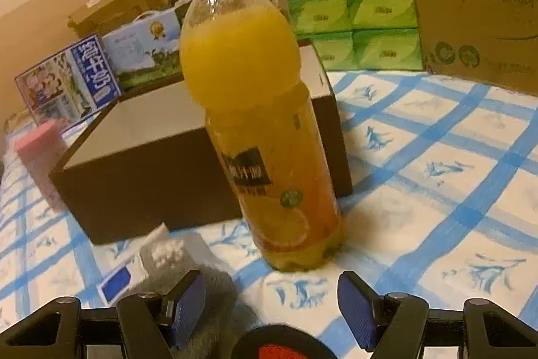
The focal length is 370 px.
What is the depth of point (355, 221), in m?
0.360
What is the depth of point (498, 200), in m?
0.317
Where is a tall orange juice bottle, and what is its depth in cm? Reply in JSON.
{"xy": [240, 55], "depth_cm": 23.2}
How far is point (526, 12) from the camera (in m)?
0.376
